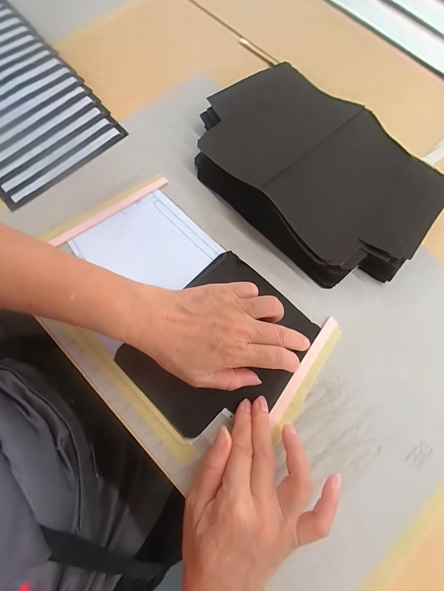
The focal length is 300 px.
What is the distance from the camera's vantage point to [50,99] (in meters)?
0.396

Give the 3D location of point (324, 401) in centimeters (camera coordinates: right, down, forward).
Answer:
(10.2, 10.6, 29.4)

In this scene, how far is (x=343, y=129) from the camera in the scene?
0.344 meters

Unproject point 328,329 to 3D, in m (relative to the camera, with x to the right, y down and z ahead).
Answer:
(0.113, 0.037, 0.316)

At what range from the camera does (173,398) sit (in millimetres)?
295

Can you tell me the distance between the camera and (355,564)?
0.823ft

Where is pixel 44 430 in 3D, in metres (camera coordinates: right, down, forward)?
(-0.189, 0.145, 0.309)

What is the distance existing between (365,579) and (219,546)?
0.142 meters

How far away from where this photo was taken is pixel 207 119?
0.377m

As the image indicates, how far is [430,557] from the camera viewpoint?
25.5 centimetres

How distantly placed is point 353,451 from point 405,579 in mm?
104

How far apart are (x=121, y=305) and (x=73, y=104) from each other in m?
0.325

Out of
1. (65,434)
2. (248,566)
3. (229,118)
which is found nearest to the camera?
(248,566)

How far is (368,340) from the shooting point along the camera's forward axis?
0.319 metres

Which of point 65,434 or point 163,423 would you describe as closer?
point 163,423

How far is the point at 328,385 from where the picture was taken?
301mm

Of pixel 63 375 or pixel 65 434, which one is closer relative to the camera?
pixel 65 434

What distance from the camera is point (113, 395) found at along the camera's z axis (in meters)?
0.288

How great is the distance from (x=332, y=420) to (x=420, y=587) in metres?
0.145

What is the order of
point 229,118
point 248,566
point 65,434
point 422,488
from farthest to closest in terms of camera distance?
1. point 229,118
2. point 65,434
3. point 422,488
4. point 248,566

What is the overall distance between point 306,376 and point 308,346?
0.100ft

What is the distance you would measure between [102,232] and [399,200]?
340 millimetres

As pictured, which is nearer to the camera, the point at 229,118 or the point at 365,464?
the point at 365,464
